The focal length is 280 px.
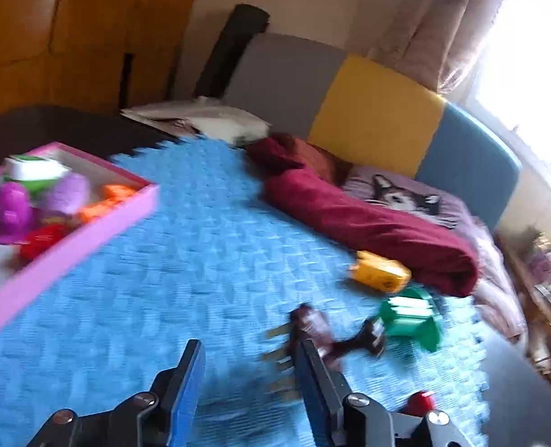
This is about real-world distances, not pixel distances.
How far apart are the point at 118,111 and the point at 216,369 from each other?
1328 millimetres

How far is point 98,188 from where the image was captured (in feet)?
0.832

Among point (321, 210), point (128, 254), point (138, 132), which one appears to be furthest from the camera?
point (138, 132)

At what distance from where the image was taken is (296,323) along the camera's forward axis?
145 millimetres

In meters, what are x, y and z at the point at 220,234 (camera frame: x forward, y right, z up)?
(0.266, -0.053, -0.011)

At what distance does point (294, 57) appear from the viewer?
893 mm

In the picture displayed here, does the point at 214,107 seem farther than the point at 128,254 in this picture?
Yes

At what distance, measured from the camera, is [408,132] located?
814mm

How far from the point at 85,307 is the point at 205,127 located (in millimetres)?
520

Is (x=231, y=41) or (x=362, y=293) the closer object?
(x=362, y=293)

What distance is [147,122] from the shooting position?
58.4 centimetres

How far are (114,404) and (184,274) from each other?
11.6 centimetres

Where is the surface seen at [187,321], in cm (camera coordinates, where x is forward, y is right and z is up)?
(17.5, -6.1, -6.7)

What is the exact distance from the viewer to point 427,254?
0.994 ft

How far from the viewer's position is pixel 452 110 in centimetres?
75.9

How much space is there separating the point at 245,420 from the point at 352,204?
0.285m

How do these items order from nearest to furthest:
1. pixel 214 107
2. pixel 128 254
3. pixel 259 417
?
pixel 259 417
pixel 128 254
pixel 214 107

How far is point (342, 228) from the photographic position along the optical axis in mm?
328

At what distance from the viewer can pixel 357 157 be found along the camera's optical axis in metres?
0.886

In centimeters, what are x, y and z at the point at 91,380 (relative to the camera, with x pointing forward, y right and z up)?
(11.5, -10.7, -8.7)

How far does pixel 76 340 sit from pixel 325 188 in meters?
0.322

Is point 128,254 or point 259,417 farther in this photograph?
point 128,254

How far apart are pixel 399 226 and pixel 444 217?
1.265ft
